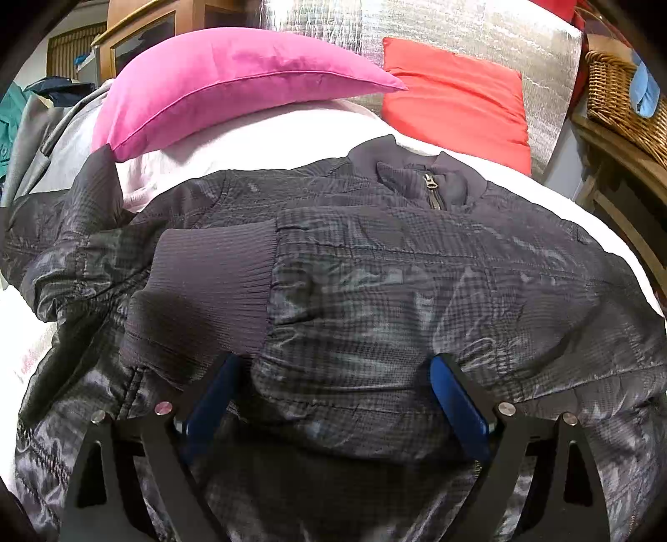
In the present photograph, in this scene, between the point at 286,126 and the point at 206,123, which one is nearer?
the point at 206,123

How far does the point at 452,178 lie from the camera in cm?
23.2

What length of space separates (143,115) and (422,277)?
30.2cm

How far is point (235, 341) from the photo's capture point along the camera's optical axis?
4.30 inches

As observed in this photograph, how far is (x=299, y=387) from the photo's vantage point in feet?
0.322

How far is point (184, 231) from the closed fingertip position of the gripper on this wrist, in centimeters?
11.2

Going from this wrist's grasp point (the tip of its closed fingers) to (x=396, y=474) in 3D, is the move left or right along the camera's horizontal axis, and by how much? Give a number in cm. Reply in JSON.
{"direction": "right", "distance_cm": 2.6}

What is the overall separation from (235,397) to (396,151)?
30.2 cm

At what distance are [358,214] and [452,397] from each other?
0.103 m

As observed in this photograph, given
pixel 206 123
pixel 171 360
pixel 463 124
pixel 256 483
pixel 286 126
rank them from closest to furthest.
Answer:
1. pixel 256 483
2. pixel 171 360
3. pixel 206 123
4. pixel 286 126
5. pixel 463 124

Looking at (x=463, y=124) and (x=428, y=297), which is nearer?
(x=428, y=297)

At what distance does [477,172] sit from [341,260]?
247mm

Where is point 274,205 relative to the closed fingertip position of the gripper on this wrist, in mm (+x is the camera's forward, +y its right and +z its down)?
(54, -44, -95)

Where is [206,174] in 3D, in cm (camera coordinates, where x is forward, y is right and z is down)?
(22.2, -13.0, -11.3)

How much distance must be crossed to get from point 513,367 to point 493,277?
53 millimetres

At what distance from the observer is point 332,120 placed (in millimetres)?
322

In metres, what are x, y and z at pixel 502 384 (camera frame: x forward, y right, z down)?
(0.101, 0.085, 0.050)

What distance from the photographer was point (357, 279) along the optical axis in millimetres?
118

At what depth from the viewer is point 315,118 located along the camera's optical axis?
31.6cm

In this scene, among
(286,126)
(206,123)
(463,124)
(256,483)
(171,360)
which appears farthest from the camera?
(463,124)

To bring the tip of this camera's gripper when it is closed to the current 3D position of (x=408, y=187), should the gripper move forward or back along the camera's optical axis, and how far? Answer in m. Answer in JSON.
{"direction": "forward", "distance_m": 0.088}

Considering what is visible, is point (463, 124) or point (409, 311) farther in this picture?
point (463, 124)

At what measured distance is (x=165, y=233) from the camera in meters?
0.133

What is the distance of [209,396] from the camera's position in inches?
2.87

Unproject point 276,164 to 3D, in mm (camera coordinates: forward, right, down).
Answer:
(245, -59, -127)

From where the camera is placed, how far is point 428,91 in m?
0.465
